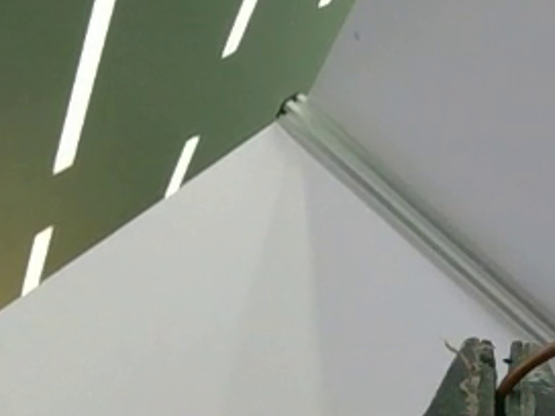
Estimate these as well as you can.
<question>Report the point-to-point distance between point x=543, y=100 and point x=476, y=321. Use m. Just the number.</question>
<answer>0.272</answer>
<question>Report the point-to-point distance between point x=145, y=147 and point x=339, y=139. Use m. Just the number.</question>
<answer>2.704</answer>
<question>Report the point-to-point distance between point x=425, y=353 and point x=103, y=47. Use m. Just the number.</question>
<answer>2.170</answer>
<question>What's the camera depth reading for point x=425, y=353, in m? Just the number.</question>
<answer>0.932</answer>
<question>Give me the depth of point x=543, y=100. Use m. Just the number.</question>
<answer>0.847</answer>
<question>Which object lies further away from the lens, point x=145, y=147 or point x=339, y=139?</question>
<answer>point x=145, y=147</answer>
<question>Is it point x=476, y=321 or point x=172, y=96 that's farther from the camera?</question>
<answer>point x=172, y=96</answer>
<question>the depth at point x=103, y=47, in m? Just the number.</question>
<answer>2.899</answer>
